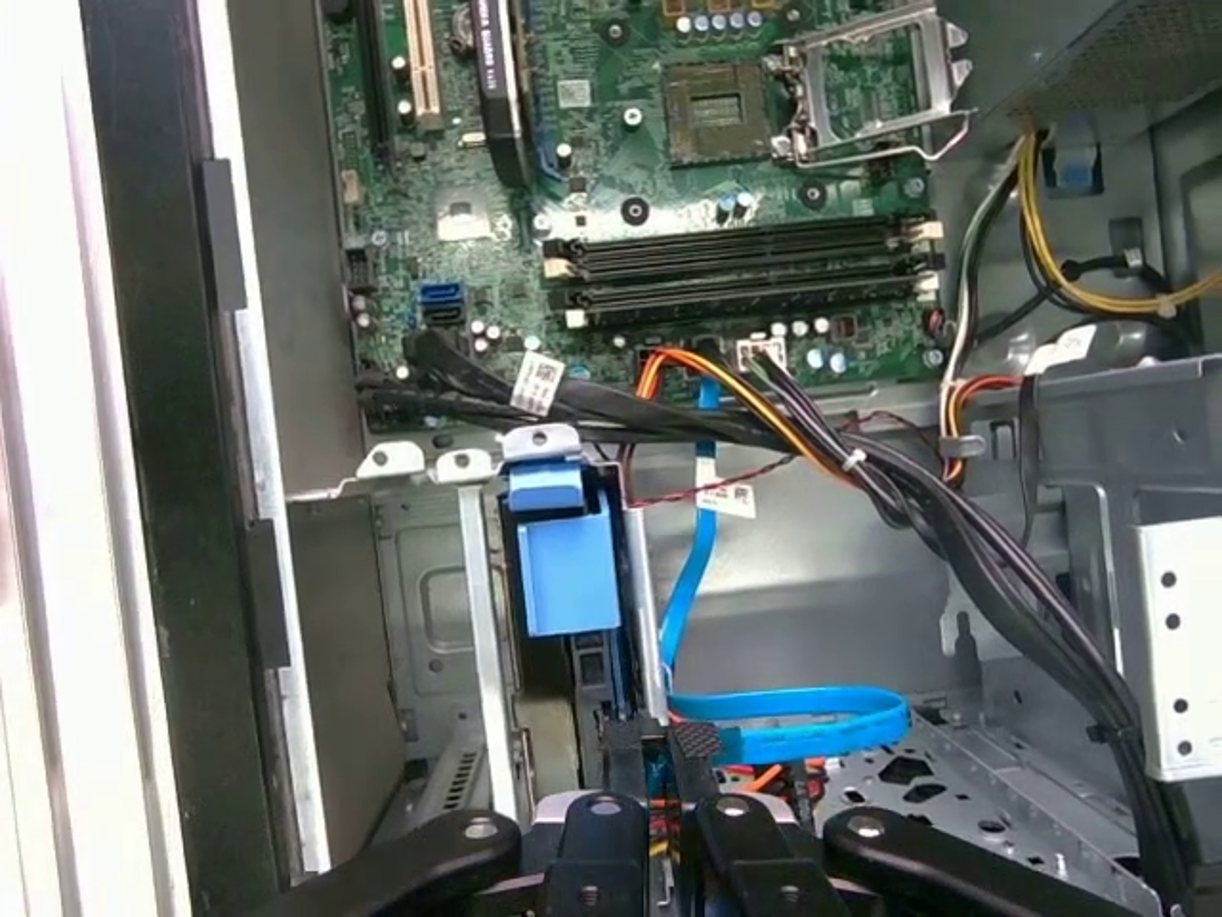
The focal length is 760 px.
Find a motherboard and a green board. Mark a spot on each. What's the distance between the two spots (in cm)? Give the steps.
Motherboard: pixel (587, 182), depth ≈ 31.1 cm
Green board: pixel (434, 218), depth ≈ 30.8 cm
Gap in the image plane ≈ 6.4 cm
Depth gap = 31.1 - 30.8 = 0.3 cm
Total distance = √(gap in the image plane² + depth gap²) = √(6.4² + 0.3²) = 6.4 cm
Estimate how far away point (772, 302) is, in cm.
30.0
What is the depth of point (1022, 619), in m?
0.212
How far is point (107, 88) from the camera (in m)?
0.151
